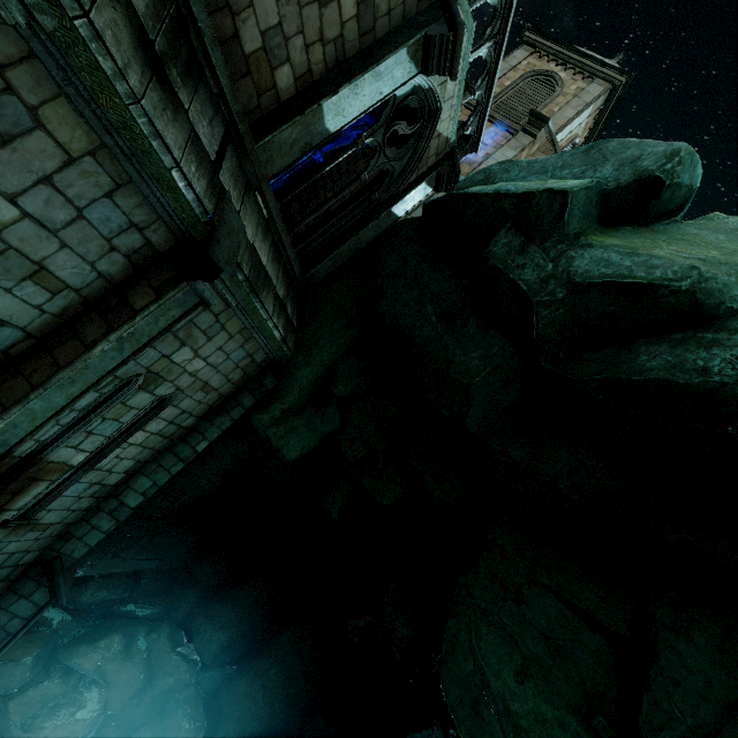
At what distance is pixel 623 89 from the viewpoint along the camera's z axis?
1691 cm

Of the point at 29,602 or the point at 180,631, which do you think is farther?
the point at 180,631

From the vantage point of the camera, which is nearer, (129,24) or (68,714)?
(129,24)

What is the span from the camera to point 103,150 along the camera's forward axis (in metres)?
3.51

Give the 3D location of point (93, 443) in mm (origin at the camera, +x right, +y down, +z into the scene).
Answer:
(-4559, 1233, 6117)

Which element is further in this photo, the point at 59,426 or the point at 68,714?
the point at 68,714

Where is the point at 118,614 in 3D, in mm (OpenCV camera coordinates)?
(-9224, 9012, 13570)

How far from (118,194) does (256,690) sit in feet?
55.1

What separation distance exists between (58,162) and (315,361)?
5.60m

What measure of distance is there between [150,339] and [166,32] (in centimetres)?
321

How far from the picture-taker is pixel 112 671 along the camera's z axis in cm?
1267

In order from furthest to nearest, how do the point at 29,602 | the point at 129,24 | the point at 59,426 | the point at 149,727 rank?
the point at 149,727 → the point at 29,602 → the point at 59,426 → the point at 129,24

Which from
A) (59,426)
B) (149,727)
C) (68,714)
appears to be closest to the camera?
(59,426)

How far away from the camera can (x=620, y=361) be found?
4805mm

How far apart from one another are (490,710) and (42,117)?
9986mm

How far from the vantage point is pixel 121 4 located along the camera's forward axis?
301cm

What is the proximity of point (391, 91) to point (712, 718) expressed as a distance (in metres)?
9.72

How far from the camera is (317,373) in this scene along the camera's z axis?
8.52m

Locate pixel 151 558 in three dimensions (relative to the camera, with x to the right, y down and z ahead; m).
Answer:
(-7.36, 6.42, 12.49)

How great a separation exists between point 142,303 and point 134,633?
1489 centimetres

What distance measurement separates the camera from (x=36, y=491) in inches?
233

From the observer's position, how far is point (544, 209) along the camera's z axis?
5539 mm

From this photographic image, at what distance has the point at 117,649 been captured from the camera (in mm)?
12609
